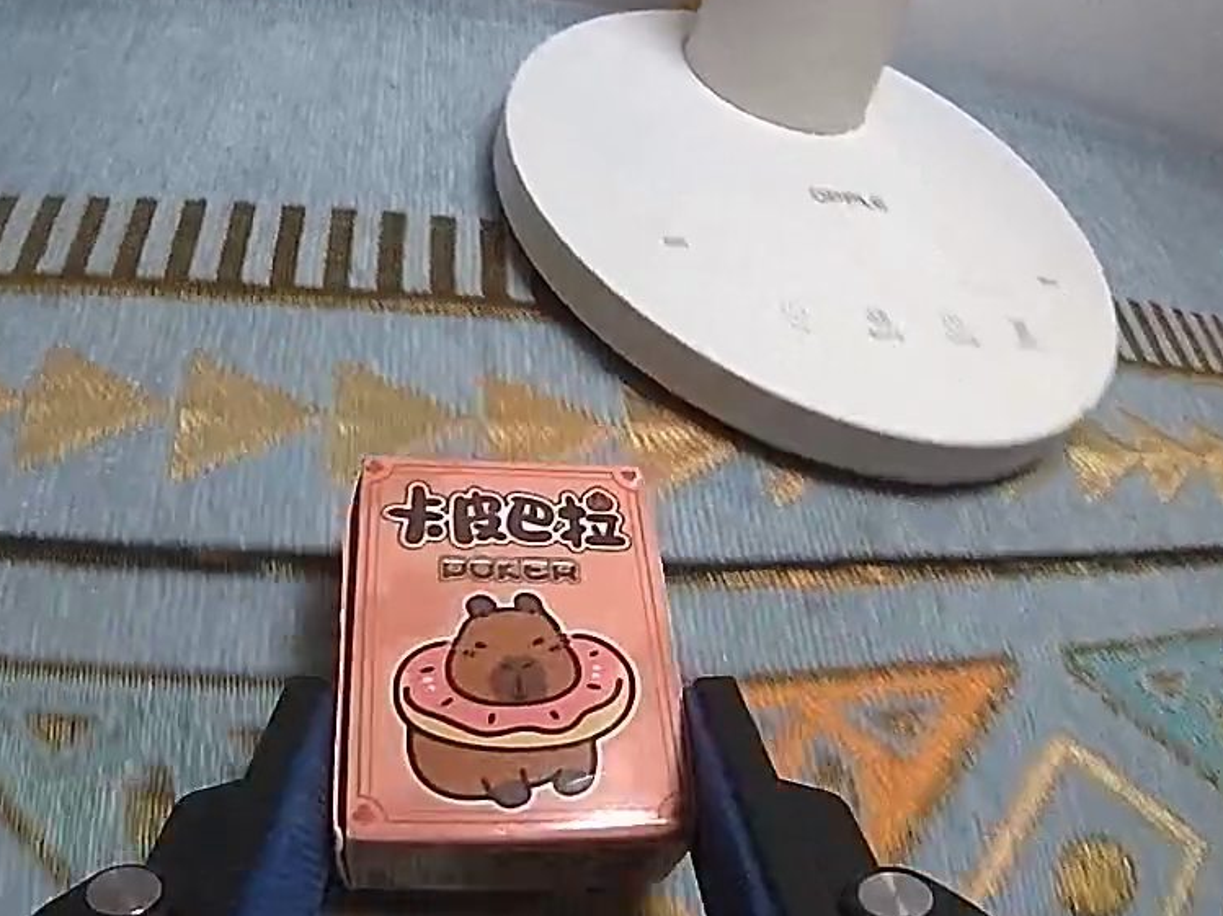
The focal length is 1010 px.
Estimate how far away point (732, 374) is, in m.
0.170
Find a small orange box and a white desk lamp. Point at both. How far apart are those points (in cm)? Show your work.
Small orange box: pixel (510, 678), depth ≈ 11.1 cm
White desk lamp: pixel (763, 213), depth ≈ 20.1 cm
Gap across the image ≈ 9.2 cm
Depth gap = 20.1 - 11.1 = 9.0 cm
Straight-line distance = sqrt(gap across the image^2 + depth gap^2) = sqrt(9.2^2 + 9.0^2) = 12.9 cm
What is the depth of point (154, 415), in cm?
16.1
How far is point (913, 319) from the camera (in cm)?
18.9
